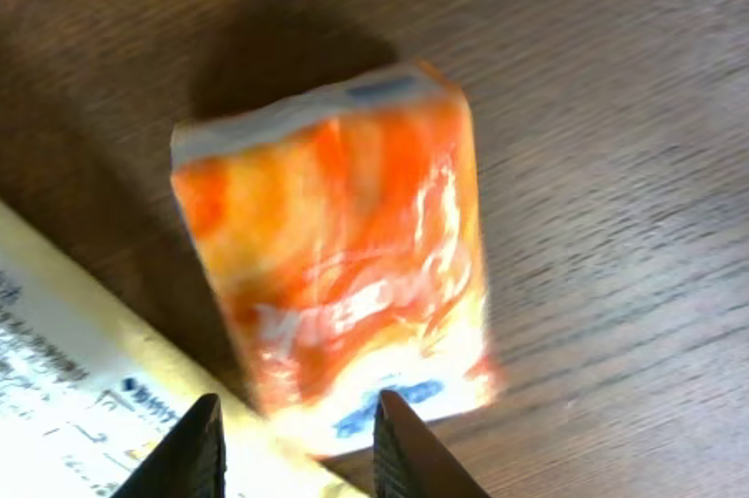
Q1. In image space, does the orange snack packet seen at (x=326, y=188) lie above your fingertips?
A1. Yes.

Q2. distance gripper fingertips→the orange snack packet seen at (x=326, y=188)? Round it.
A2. Roughly 0.04 m.

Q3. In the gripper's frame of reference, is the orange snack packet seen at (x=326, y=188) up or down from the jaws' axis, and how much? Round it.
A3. Up: 0.04 m.

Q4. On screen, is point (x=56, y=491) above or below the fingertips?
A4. Below.

